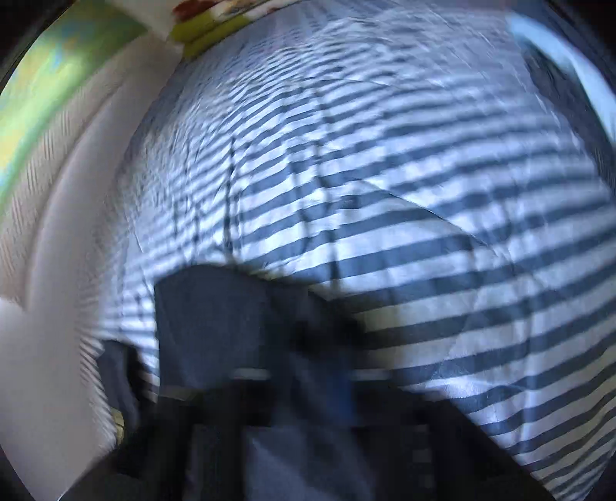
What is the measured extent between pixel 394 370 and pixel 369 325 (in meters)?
0.029

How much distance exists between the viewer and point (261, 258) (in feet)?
0.556

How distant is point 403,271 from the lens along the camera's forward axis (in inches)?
4.90

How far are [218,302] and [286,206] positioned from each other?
85 mm

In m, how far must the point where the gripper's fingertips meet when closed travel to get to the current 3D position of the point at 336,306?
0.021

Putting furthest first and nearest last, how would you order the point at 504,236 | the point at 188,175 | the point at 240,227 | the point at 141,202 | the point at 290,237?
the point at 141,202 → the point at 188,175 → the point at 240,227 → the point at 290,237 → the point at 504,236

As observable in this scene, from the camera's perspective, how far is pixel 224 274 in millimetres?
163

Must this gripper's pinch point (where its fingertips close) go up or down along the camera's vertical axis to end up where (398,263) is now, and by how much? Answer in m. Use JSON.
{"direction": "up", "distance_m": 0.039}

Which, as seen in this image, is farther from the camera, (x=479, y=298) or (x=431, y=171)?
(x=431, y=171)

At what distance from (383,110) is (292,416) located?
220 mm

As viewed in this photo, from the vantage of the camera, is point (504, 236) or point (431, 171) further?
point (431, 171)

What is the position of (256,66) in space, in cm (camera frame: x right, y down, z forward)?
(-9.1, -34.6, 29.3)

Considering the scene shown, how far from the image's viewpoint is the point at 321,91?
19.1 centimetres

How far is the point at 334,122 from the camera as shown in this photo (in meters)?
0.172

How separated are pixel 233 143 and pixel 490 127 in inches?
9.77

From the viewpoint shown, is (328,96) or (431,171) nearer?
(431,171)

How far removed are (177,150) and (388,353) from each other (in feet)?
1.292

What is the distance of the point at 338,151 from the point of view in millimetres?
162

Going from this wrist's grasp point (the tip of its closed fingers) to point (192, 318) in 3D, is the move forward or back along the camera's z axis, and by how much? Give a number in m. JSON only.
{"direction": "forward", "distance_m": 0.037}

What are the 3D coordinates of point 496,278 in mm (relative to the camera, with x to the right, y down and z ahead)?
(100, 5, 99)

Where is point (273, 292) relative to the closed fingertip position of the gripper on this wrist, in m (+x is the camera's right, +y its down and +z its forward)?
(-0.023, -0.022, 0.011)

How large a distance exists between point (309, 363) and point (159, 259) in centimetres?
22.4

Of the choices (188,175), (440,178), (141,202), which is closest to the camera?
(440,178)

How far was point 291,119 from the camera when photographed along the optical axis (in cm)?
19.7

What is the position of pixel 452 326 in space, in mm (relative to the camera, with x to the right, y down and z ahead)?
(75, 31, 106)

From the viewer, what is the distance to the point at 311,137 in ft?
0.585

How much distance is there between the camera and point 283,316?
0.132 metres
